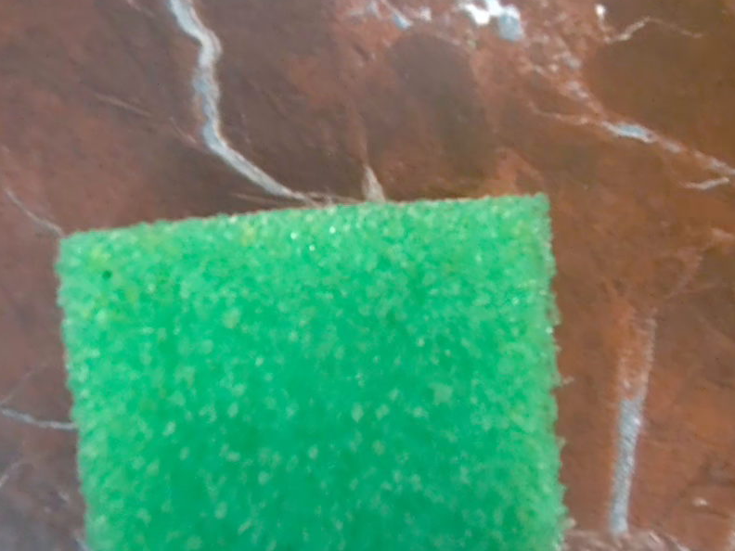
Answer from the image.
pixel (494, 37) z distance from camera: 11.4 cm
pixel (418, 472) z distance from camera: 8.0 cm
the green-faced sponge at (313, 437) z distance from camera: 7.9 cm
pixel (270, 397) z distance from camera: 7.8 cm
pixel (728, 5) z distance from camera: 12.4 cm
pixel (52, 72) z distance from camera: 9.8 cm
